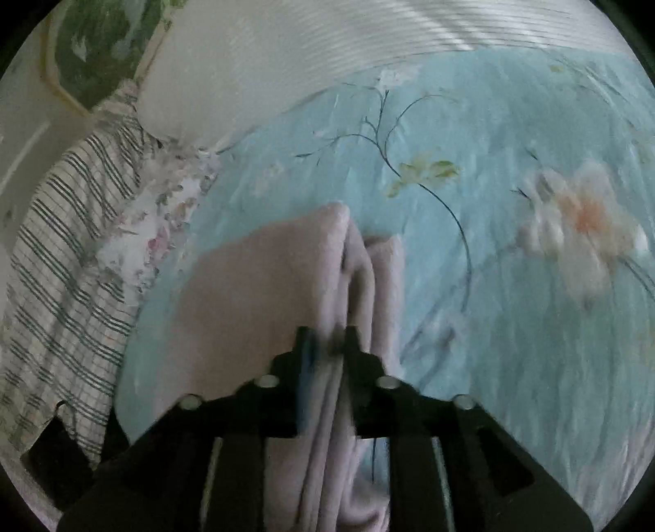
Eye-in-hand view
camera range to point 450,344 (m): 0.128
camera range to the quilt at 512,327 (m): 0.107
camera range to point 281,71 (m): 0.322
